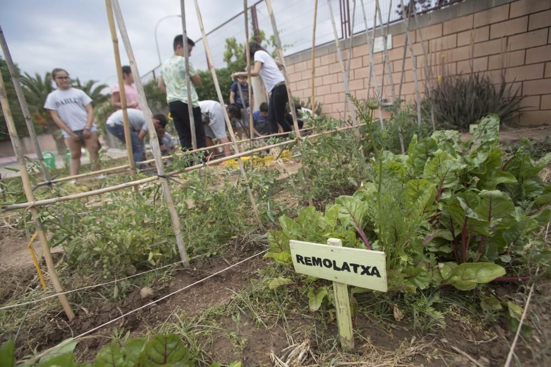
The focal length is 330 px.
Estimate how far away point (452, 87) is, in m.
4.478
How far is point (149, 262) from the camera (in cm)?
197.4
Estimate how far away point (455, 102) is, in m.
4.393
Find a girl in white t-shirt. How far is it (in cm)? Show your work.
Pixel: (74, 119)
Edge pixels: (56, 68), (93, 168)
Apparent size = √((93 - 56)² + (168 - 68)²) = 107 px
True size ≈ 134.8 cm
Distance = focal length · true size / apparent size = 330 · 134.8 / 107 = 415.7 cm
